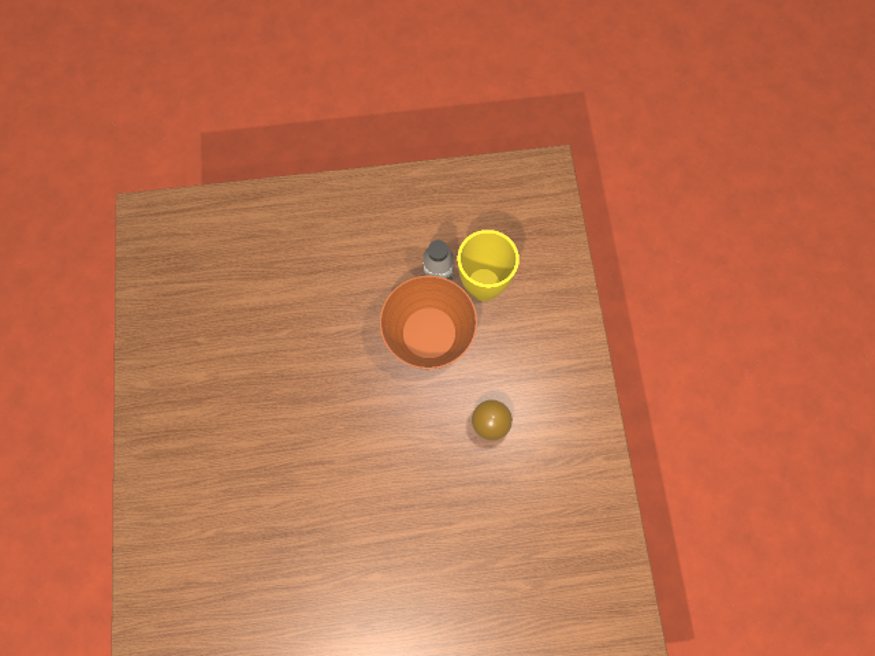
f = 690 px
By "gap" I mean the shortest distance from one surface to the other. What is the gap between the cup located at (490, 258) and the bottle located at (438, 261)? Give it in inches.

approx. 0.4 inches

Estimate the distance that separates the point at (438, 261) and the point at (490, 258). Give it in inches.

approx. 4.1 inches

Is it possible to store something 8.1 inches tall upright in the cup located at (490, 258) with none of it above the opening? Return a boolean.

false

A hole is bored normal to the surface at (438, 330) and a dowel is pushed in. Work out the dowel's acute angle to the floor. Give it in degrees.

approx. 90 degrees

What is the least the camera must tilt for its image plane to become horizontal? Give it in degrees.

approx. 16 degrees

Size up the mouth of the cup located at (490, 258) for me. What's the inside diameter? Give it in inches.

approx. 3.2 inches

